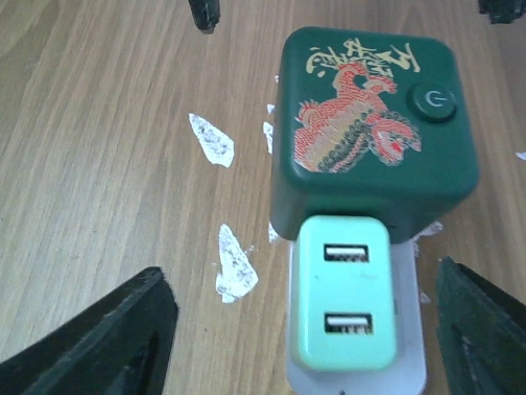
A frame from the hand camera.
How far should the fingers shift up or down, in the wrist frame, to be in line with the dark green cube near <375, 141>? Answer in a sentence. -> Moving 2.4 centimetres up aligns it.
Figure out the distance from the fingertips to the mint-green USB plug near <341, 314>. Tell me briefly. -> 1.7 centimetres.
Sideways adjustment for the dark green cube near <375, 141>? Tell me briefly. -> 1.9 centimetres right, roughly.
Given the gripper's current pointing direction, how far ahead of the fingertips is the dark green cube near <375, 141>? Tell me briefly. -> Something like 3.0 centimetres.
